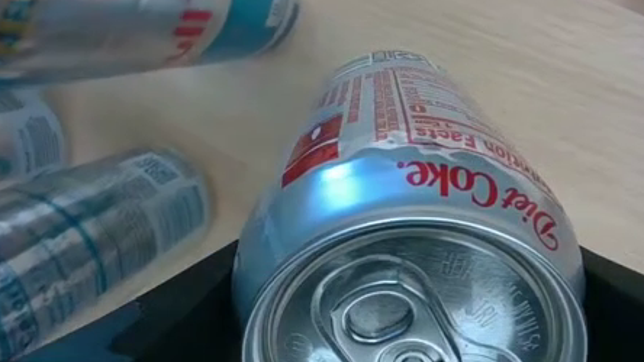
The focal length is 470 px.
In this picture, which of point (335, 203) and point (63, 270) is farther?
point (63, 270)

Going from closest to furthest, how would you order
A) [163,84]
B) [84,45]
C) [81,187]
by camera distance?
[84,45] < [81,187] < [163,84]

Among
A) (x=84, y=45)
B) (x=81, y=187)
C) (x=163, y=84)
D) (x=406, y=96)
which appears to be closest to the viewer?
(x=84, y=45)

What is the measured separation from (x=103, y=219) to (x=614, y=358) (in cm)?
14.9

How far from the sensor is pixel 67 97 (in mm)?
237

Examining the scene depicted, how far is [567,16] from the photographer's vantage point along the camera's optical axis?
0.169m

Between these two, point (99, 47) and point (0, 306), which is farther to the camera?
point (0, 306)

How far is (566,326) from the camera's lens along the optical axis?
0.078m

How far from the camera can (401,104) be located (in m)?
0.107

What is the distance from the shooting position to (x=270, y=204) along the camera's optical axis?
0.090 metres

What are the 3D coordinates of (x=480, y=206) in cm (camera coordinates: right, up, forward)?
(2.7, -0.4, 7.7)

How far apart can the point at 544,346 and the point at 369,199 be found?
0.137 feet

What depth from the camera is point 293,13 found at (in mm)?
185

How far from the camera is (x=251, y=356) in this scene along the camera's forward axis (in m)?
0.081

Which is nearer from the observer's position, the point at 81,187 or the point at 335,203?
the point at 335,203

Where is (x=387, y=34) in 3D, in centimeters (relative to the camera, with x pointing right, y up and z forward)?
(2.7, 5.9, 18.9)

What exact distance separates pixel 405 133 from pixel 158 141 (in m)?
0.167

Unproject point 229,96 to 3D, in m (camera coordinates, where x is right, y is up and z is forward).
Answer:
(-0.040, 0.037, 0.214)

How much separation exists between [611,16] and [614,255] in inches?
3.74

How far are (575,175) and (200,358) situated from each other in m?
0.165

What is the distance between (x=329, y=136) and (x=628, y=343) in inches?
2.63

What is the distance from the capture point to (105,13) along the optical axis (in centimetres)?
9.3

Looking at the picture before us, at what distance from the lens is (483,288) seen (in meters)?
0.080
